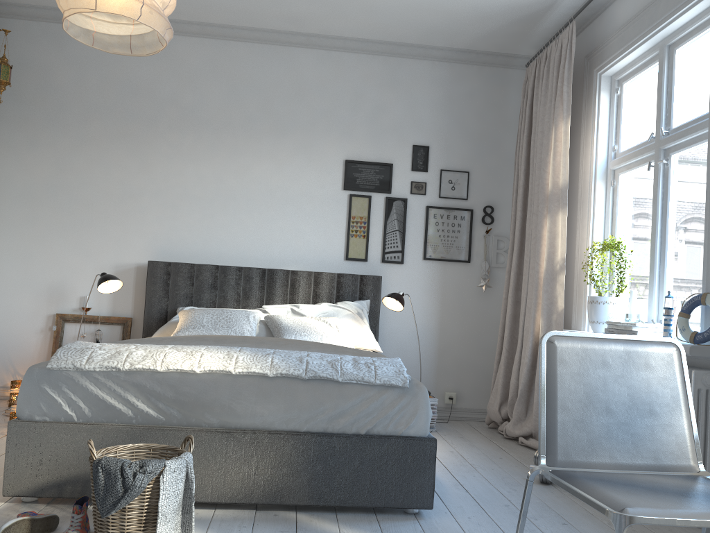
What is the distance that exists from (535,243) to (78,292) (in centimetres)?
324

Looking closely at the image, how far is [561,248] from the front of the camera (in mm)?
3720

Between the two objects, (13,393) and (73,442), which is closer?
(73,442)

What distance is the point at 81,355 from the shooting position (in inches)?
94.4

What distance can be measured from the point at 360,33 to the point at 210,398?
10.5ft

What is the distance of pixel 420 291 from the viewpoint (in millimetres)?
4702

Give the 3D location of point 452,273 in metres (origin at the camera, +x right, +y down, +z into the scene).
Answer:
(0.75, -0.03, 4.73)

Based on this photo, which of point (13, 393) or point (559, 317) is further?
point (13, 393)

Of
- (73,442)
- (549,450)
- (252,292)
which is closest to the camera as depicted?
(549,450)

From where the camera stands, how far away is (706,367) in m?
2.67

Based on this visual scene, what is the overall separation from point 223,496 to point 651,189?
2.73m

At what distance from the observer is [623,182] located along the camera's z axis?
3707 millimetres

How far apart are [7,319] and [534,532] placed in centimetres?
384

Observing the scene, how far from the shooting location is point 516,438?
4.06 metres

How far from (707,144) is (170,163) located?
11.4 feet

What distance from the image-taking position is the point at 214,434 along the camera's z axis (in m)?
2.38

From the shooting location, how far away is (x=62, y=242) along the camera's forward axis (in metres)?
4.47

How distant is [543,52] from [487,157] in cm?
87

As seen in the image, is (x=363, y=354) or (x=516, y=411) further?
(x=516, y=411)

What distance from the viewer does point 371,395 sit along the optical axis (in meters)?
2.45

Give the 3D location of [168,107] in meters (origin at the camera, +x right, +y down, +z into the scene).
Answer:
(-1.38, -1.26, 4.57)

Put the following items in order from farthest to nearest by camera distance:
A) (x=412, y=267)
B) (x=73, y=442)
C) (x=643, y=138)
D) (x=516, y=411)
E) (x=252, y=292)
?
(x=412, y=267) → (x=252, y=292) → (x=516, y=411) → (x=643, y=138) → (x=73, y=442)

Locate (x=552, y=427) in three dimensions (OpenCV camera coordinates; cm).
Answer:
(53, 40, 163)
